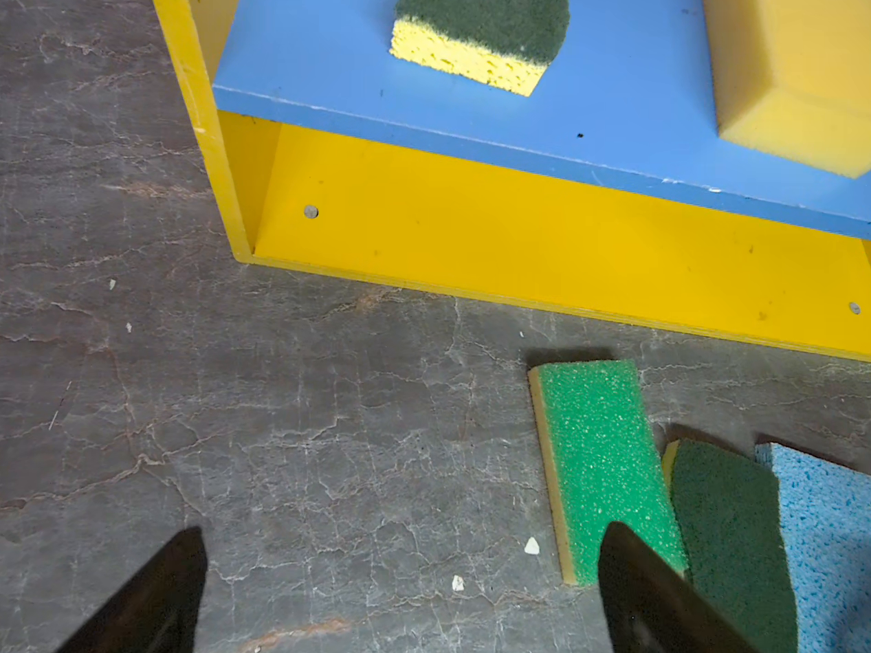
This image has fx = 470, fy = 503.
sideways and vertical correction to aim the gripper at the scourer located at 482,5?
Right: 35 millimetres / up: 98 millimetres.
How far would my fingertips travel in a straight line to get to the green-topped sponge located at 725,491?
Approx. 275 millimetres.
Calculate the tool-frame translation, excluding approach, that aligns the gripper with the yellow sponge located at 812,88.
Right: 171 millimetres / up: 70 millimetres.
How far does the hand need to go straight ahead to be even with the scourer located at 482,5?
Approx. 152 millimetres.
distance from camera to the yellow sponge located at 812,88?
Approx. 190 millimetres.
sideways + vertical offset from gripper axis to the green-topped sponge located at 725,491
Right: 196 millimetres / down: 139 millimetres.
